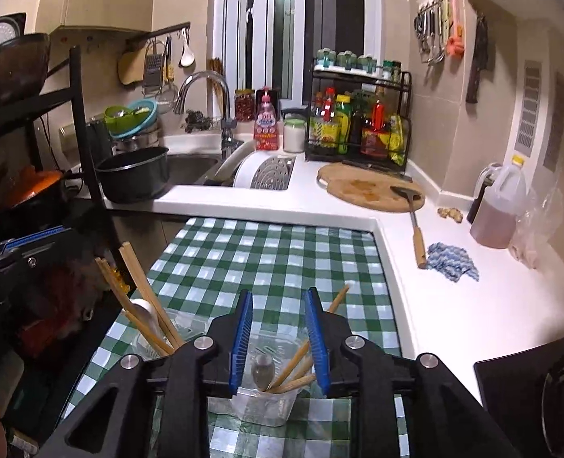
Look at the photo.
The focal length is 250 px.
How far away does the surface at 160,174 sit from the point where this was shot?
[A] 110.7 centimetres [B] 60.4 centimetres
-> [B]
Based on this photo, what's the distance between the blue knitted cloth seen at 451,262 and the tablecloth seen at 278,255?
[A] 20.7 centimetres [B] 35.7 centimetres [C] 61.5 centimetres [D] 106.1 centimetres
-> [B]
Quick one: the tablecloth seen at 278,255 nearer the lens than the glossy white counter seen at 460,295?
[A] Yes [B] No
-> [B]
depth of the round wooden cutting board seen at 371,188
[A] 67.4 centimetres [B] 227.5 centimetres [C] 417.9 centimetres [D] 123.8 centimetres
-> [A]
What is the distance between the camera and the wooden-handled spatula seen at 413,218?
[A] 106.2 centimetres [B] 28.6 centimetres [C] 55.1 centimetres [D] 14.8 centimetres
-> [C]
